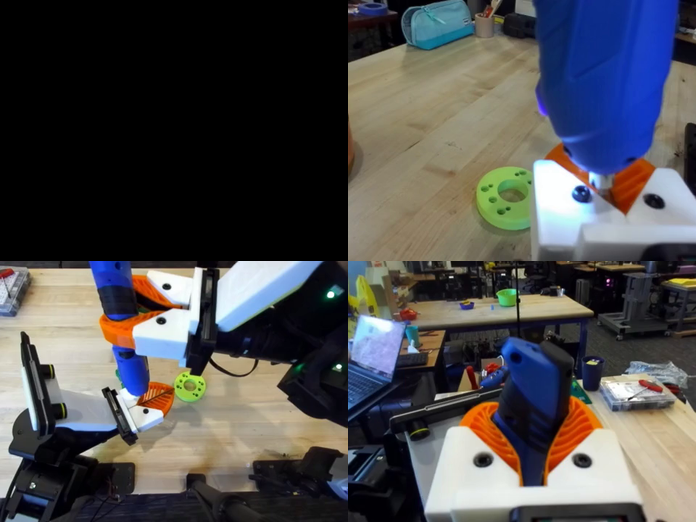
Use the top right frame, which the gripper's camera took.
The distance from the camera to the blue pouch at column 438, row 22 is 74 centimeters.
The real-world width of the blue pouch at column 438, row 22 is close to 11 centimeters.
